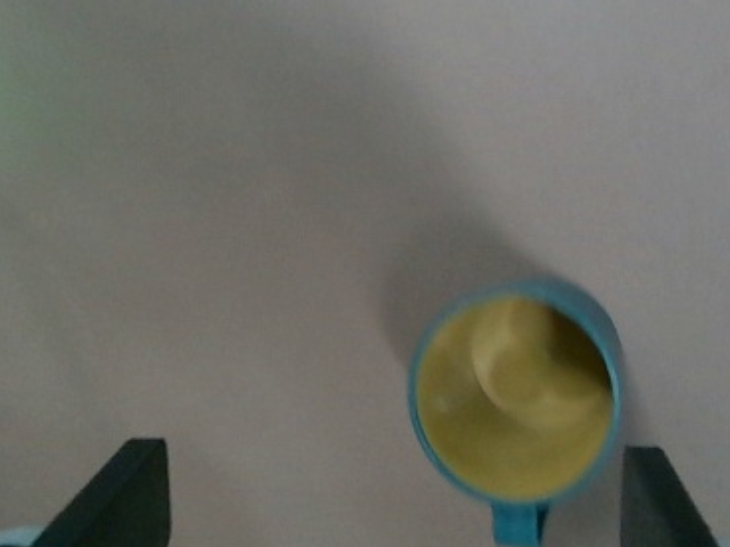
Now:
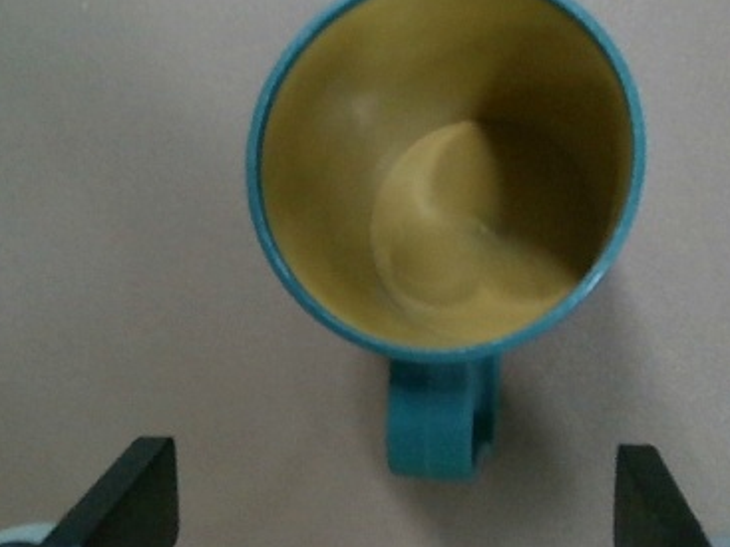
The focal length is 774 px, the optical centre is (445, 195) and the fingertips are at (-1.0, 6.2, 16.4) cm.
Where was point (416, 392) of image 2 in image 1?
[507, 517]
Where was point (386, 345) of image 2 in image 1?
[490, 496]
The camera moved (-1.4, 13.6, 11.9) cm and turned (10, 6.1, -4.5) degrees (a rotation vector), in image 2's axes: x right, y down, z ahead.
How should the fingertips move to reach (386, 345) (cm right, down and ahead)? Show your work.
In image 1: (490, 496)
Lens distortion: small
Without the rotation = (490, 496) rotated by (-10, -6.1, 4.5) degrees = (376, 665)
Disparity in y = 665 − 345 = 320 px
Pixels from centre = 665 − 195 = 470 px
Depth = (focal length × move down − pixels from centre × move ahead) ÷ disparity = (774 × 13.6 − 470 × 11.9) ÷ 320 = (10526.4 − 5593) ÷ 320 = 4933.4 ÷ 320 = 15.4 cm
Right of the camera = (x − centre x) × depth ÷ focal length = (386 − 445) × 15.4 ÷ 774 = -1.2 cm
Down from the camera = (y − centre y) × depth ÷ focal length = (345 − 195) × 15.4 ÷ 774 = 3.0 cm
Offset = (right, down, depth) − fingertips = (-1.2, 3.0, 15.4) − (-1.0, 6.2, 16.4) = (-0.2, -3.2, -1.0) cm
Between the fingers? no
